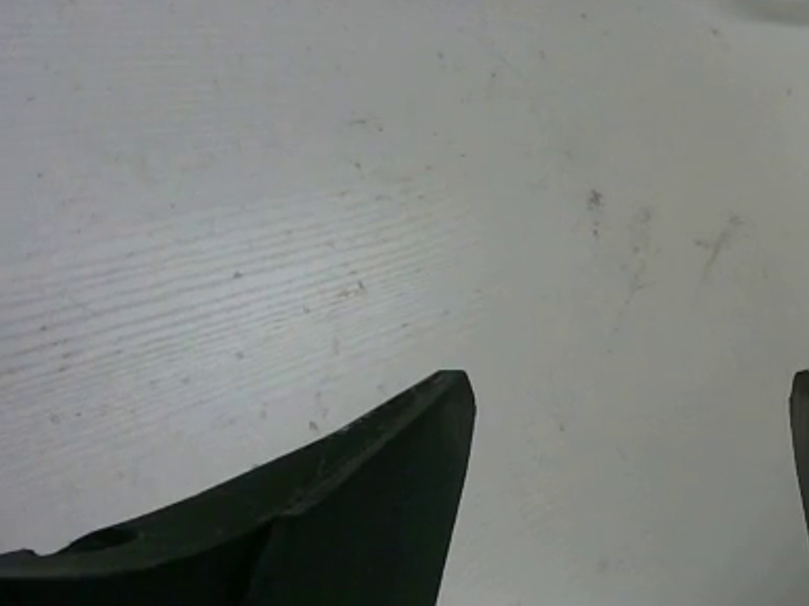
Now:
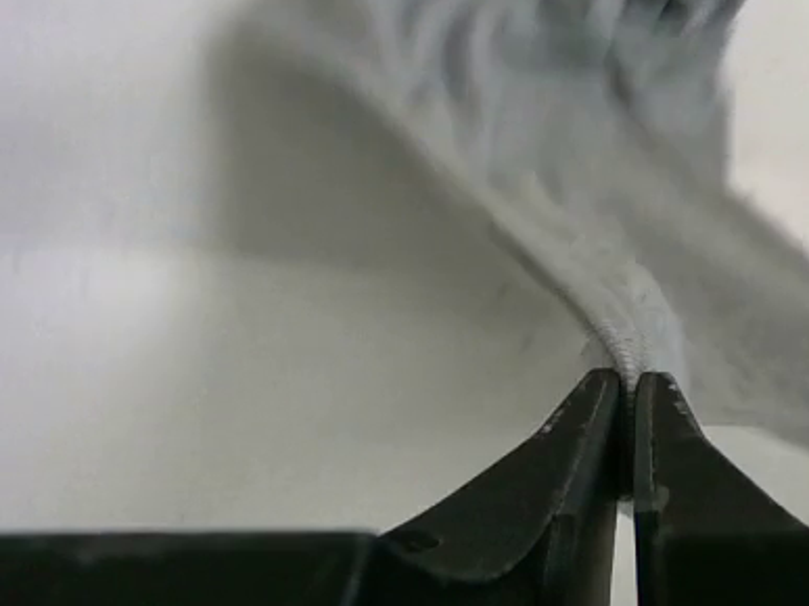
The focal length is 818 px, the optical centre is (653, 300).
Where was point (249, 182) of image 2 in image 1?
out of view
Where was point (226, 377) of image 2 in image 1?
out of view
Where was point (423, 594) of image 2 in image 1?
on the gripper
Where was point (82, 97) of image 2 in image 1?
out of view
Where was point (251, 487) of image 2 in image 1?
out of view
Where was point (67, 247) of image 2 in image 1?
out of view
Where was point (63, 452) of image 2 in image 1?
out of view
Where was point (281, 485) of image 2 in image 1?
out of view
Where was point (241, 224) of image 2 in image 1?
out of view
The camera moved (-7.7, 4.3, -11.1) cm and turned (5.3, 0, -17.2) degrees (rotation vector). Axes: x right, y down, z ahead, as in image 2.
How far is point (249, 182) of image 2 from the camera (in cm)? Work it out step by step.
Match in image 1: out of view, so can't triangulate
Depth by eye: about 30.7 cm
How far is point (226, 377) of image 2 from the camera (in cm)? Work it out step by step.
Match in image 1: out of view, so can't triangulate
Depth by eye: about 29.1 cm
